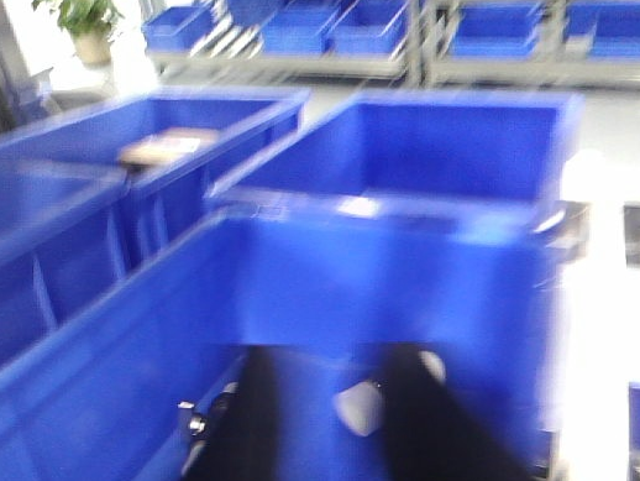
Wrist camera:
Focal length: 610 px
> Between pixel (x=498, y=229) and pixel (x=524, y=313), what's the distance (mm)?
Just about 73 millimetres.
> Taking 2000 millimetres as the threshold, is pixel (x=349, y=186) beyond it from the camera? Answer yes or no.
no
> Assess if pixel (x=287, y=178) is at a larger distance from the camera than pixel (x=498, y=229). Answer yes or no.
yes
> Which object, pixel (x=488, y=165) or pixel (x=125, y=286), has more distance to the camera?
Pixel (x=488, y=165) is farther.
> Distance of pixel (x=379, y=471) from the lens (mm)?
About 481 millimetres from the camera.
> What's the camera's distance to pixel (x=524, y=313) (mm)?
Depth: 511 millimetres.
